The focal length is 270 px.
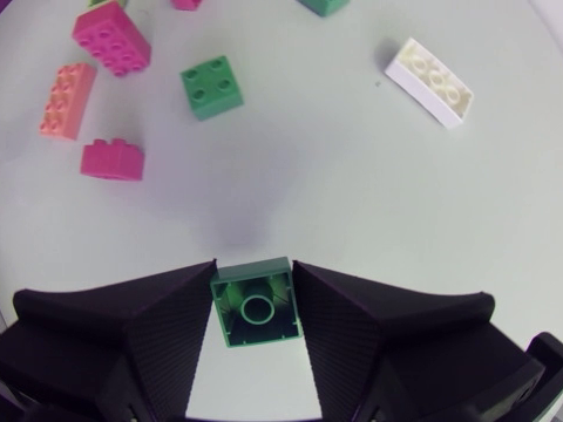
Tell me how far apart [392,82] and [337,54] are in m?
0.045

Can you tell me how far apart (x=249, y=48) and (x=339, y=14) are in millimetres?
80

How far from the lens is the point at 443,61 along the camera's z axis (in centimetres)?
16.7

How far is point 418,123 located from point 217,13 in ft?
0.568

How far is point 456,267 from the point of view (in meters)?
0.166

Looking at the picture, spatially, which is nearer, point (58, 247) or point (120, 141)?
point (120, 141)

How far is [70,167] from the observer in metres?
0.159

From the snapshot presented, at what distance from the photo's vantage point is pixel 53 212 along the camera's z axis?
0.159 meters

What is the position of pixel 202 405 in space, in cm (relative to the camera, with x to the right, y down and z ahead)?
(-5.7, 15.3, 16.2)

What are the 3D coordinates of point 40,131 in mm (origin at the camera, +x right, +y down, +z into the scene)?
(-188, -60, 138)

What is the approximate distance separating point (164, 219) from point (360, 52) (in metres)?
0.182

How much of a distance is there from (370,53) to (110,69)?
193mm

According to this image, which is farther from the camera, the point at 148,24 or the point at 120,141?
the point at 148,24

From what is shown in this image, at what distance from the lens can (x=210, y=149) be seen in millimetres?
162

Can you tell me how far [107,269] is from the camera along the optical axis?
0.160m

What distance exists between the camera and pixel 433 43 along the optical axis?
16.7cm

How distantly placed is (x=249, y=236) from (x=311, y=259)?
0.135ft

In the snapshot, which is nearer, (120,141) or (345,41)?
(120,141)

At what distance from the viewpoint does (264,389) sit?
0.163 meters

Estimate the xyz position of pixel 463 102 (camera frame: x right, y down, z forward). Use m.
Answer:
(0.131, -0.074, 0.145)

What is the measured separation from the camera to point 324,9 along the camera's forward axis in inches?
6.02
